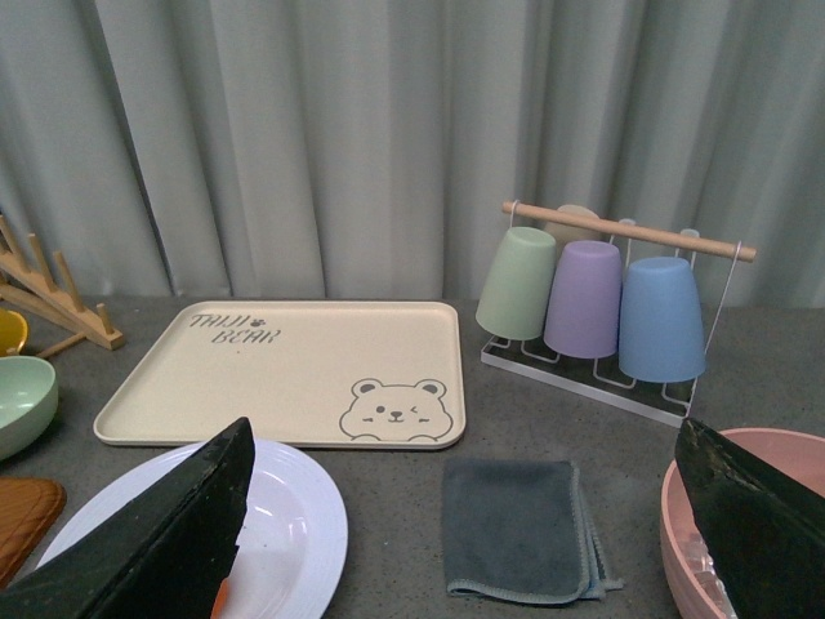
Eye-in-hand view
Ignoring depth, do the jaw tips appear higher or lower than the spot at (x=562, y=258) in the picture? lower
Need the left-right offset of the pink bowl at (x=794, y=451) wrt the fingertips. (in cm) 27.5 cm right
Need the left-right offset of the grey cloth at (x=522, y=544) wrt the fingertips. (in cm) 7.7 cm right
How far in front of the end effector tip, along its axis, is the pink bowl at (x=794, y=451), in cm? 20.2 cm
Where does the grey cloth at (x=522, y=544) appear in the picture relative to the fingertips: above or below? below
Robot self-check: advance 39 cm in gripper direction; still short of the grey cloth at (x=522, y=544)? no
